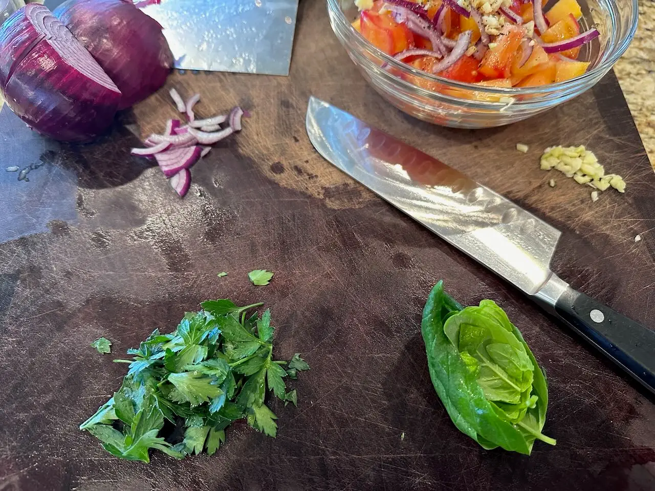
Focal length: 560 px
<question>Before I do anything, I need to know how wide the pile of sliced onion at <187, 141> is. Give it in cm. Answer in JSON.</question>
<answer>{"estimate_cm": 6.8}</answer>
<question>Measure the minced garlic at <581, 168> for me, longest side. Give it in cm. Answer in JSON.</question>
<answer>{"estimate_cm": 6.1}</answer>
